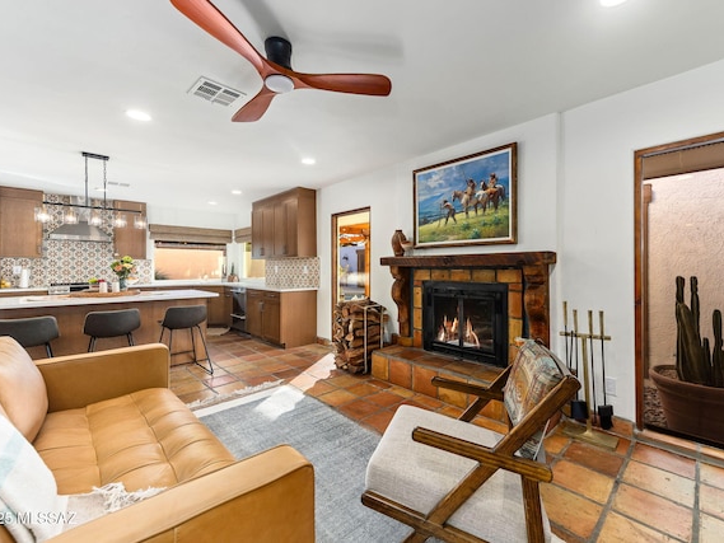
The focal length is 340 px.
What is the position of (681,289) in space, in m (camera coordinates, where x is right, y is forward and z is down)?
(2.56, 2.61, 0.14)

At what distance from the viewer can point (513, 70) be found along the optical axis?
2149mm

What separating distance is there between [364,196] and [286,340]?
2387mm

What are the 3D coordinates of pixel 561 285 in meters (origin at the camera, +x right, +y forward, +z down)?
(1.65, 2.71, 0.12)

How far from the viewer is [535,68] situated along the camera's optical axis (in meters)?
2.12

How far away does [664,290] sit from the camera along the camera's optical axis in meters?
2.75

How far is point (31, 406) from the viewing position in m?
1.61

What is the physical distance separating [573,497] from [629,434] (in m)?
1.00

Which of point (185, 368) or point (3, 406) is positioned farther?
point (185, 368)

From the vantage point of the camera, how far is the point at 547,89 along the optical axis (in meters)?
2.36

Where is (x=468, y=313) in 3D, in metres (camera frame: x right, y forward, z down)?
(1.08, 3.34, 0.42)

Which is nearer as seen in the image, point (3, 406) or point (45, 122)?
point (3, 406)

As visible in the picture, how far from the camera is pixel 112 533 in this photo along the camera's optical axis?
754 millimetres

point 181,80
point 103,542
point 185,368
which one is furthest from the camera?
point 185,368

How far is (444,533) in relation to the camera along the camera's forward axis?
1.21m

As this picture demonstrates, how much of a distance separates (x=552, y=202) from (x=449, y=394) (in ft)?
6.09

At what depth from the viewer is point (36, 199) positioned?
5.43m

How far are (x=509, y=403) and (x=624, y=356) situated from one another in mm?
1464

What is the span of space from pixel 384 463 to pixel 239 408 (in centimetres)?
196

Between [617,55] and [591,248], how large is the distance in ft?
4.22

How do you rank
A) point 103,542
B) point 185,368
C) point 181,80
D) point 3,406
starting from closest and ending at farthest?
point 103,542
point 3,406
point 181,80
point 185,368

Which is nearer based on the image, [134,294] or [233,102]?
[233,102]

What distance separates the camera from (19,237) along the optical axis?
17.3 feet
